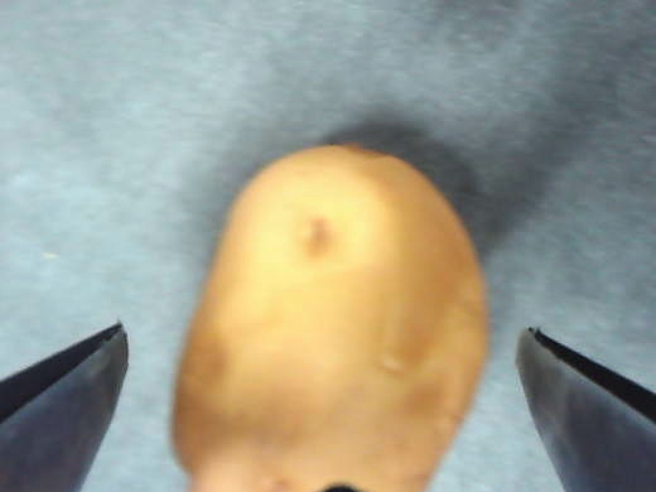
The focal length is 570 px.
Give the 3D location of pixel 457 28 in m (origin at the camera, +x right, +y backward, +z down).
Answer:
(0.032, -0.139, -0.054)

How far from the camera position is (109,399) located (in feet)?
0.388

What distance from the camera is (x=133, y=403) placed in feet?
0.540

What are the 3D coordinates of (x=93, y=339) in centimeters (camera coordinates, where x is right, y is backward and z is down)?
(-4.8, -11.9, 1.9)

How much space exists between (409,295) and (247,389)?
3.4cm

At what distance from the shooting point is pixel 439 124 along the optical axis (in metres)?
0.143

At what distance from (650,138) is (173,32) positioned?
12.2cm

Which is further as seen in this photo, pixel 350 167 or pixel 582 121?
pixel 582 121

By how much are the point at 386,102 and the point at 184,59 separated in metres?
0.053

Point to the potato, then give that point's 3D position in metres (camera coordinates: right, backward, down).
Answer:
(329, 333), at (0.000, -0.099, 0.015)

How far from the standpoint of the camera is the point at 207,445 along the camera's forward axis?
109 mm

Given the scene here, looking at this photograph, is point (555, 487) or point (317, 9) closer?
point (317, 9)

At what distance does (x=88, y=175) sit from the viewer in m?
0.152

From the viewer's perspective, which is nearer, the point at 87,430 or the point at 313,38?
the point at 87,430

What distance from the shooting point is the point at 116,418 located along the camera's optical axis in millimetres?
166

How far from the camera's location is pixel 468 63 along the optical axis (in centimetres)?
14.0

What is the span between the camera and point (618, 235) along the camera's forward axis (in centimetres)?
14.6

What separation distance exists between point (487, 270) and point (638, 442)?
0.063 metres
